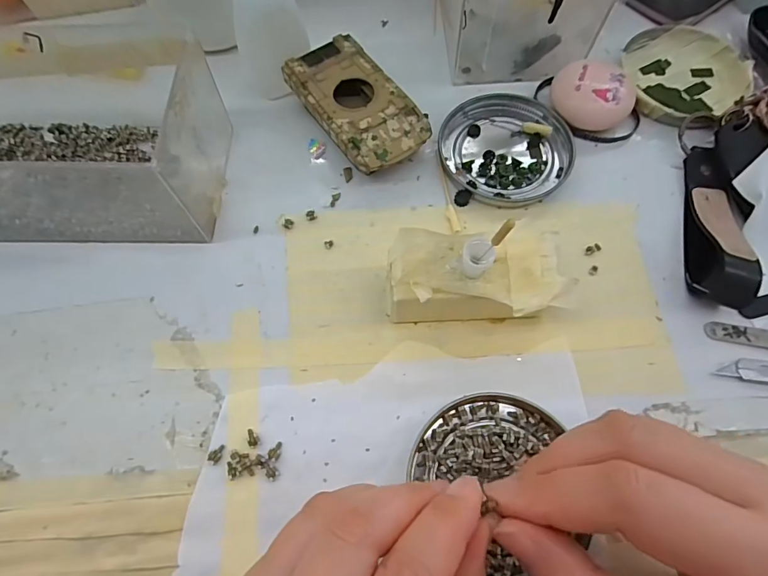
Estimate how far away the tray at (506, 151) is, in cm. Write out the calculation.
Edge pixels: (437, 150), (574, 150)
Actual size ≈ 8.4 cm
Size in the image = 574 - 437 = 137 px
Focal length ≈ 450 px
Depth = focal length · actual size / size in the image = 450 · 8.4 / 137 = 27.6 cm
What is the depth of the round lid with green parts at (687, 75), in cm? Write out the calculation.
Edge pixels: (621, 66), (752, 66)
Actual size ≈ 8.5 cm
Size in the image = 752 - 621 = 131 px
Depth = focal length · actual size / size in the image = 450 · 8.5 / 131 = 29.2 cm
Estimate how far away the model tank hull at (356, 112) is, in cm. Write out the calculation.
Edge pixels: (309, 51), (407, 158)
Actual size ≈ 8.9 cm
Size in the image = √((407 - 309)² + (158 - 51)²) = 145 px
Depth = focal length · actual size / size in the image = 450 · 8.9 / 145 = 27.6 cm
